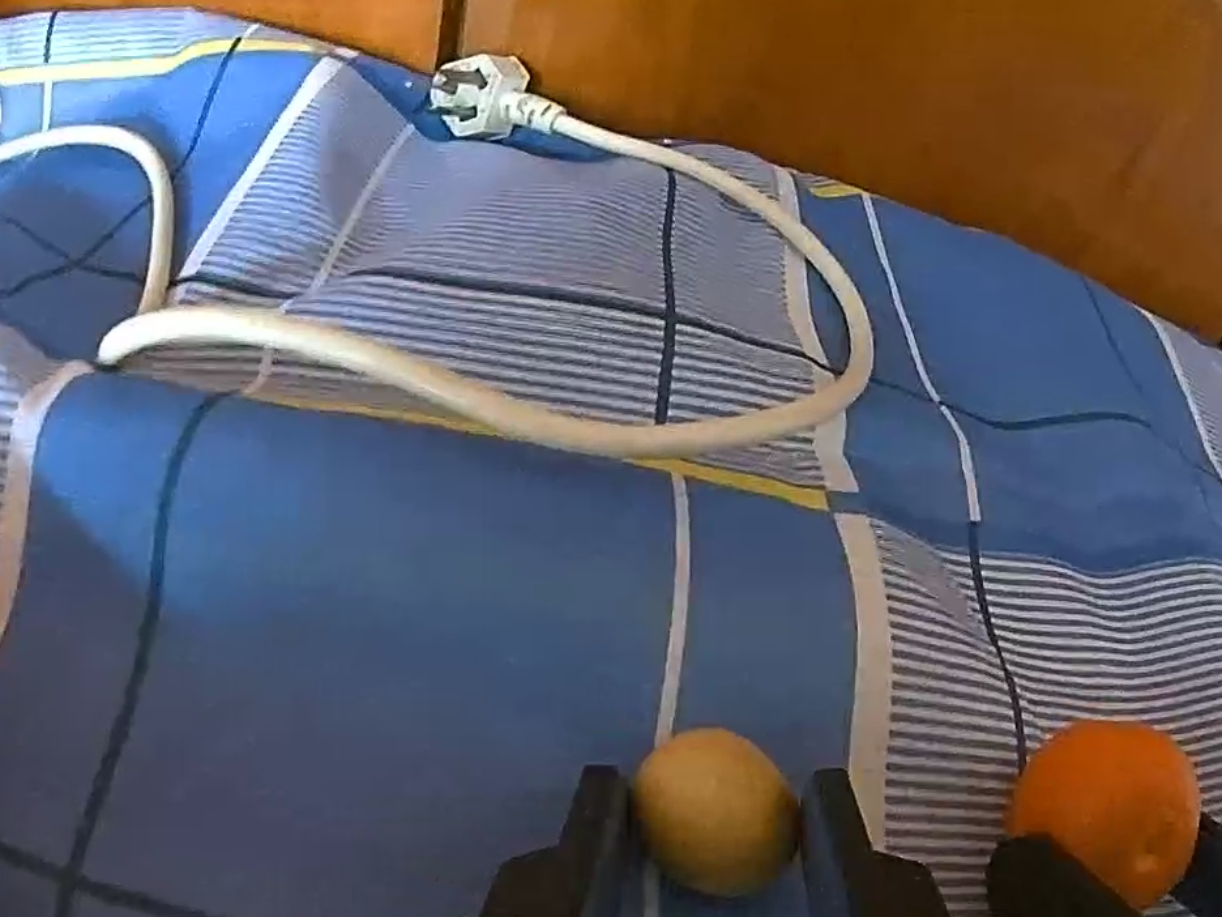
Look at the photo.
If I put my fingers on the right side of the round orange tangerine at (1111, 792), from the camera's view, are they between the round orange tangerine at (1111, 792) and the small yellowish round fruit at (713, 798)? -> no
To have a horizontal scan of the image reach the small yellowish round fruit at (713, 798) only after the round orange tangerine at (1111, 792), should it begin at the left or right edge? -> right
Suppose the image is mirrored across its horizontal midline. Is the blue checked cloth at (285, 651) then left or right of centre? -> left
